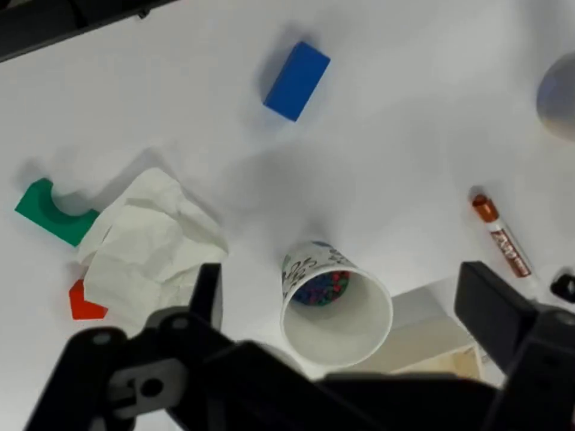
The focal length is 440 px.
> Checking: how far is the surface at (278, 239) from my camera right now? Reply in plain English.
I'd estimate 44.0 cm.
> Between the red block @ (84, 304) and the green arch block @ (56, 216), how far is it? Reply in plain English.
8.7 cm or so.
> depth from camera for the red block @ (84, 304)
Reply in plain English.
The camera is 40.3 cm from the red block @ (84, 304).
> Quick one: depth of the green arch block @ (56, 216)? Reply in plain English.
38.6 cm, roughly.
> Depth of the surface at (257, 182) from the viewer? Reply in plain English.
Maybe 42.2 cm.
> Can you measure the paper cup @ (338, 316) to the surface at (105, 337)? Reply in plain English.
32.4 cm
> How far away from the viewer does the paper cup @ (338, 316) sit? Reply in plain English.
40.8 cm from the camera.
